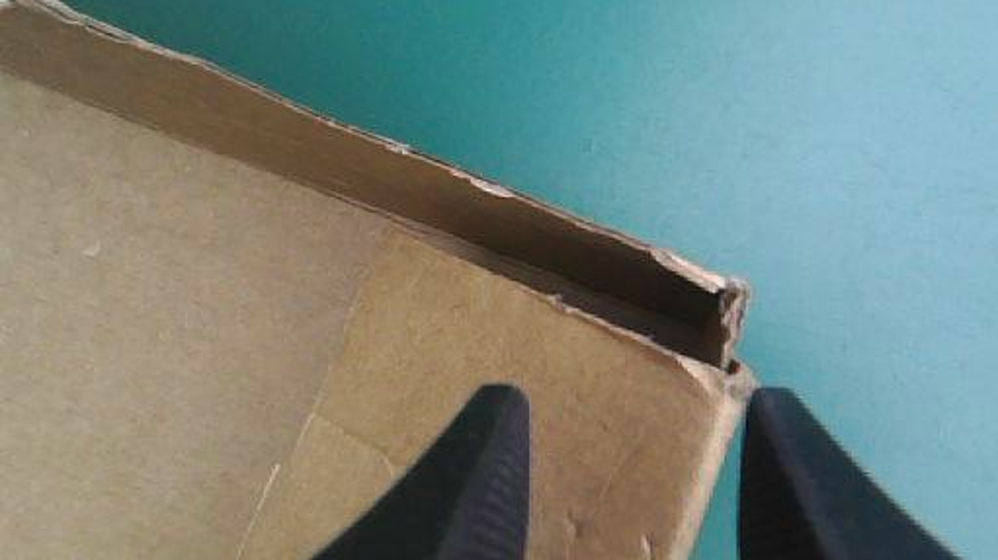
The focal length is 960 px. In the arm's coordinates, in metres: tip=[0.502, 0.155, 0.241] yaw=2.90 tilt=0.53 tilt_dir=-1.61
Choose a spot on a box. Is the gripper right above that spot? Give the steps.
Box: at (258, 297)
Where the gripper would land: (686, 402)
Gap right in the picture ≈ -0.125 m
Gap up in the picture ≈ 0.027 m
Picture right, in the arm's axes = (cos(yaw), sin(yaw)) = (cos(2.90), sin(2.90)) = (-0.971, 0.239)
Picture up, in the arm's axes = (-sin(yaw), cos(yaw)) = (-0.239, -0.971)
Move = gap right * picture right + gap up * picture up = -0.125 * (-0.971, 0.239) + 0.027 * (-0.239, -0.971) = (0.115, -0.056) m
New position = tip + move = (0.502, 0.155) + (0.115, -0.056) = (0.617, 0.099) m
Distance to move = sqrt(0.115^2 + (-0.056)^2) = 0.128 m
Lined up (within 0.02 m)? 0.128 >= 0.02, so no
